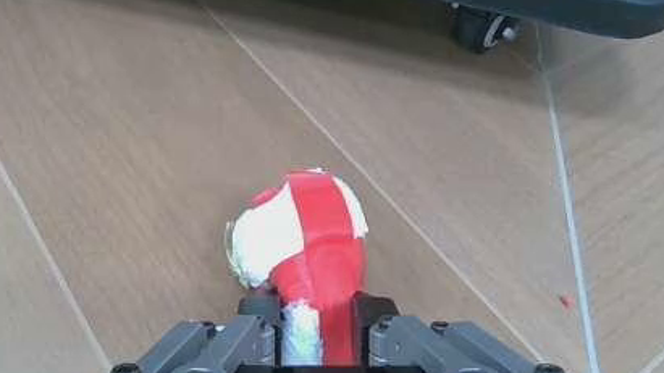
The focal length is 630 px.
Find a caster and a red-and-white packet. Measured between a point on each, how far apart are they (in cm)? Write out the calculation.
Caster: at (483, 26), depth ≈ 34.8 cm
Red-and-white packet: at (299, 234), depth ≈ 20.8 cm
Gap in the image plane ≈ 14.5 cm
Depth gap = 34.8 − 20.8 = 14.0 cm
Straight-line distance = √(gap in the image plane² + depth gap²) = √(14.5² + 14.0²) = 20.2 cm
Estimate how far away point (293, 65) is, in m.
0.35
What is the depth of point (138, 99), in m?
0.32
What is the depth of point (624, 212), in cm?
30.5
